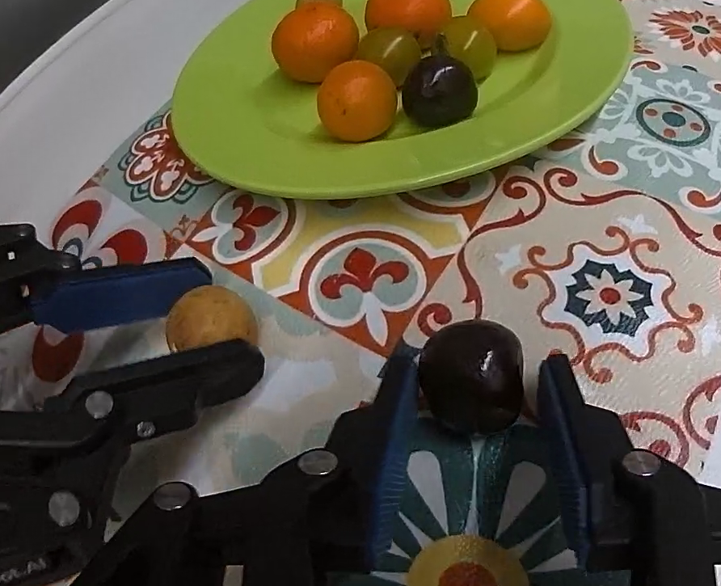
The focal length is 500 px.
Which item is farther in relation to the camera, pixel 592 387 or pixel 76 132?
pixel 76 132

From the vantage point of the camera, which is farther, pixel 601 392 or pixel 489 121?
pixel 489 121

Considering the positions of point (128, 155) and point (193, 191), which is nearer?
point (193, 191)

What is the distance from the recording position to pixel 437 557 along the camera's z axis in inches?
4.38

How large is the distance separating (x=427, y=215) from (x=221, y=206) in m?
0.086

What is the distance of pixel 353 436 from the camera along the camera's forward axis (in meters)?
0.094

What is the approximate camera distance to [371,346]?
14.7cm

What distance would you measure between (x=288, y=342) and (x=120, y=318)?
0.055 m

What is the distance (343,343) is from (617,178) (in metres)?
0.110

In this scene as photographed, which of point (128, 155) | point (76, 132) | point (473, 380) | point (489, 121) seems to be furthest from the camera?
point (76, 132)

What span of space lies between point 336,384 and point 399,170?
0.069 metres

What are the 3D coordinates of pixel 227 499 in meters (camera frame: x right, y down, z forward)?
(-0.025, 0.036, 0.080)

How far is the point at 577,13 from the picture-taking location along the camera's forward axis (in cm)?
19.0

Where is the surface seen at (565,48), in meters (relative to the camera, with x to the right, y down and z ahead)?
(0.084, -0.104, 0.180)

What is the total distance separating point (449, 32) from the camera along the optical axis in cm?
17.8

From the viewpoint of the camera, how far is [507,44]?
190 millimetres

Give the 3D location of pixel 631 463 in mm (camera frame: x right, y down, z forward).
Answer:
(45, 31, 74)

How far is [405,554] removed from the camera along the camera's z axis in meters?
0.114

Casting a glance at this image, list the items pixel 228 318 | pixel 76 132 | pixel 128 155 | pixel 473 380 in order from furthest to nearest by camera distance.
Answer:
1. pixel 76 132
2. pixel 128 155
3. pixel 228 318
4. pixel 473 380

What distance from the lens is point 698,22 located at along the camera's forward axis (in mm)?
195

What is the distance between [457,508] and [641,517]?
2.27 inches

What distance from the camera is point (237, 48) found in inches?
9.51
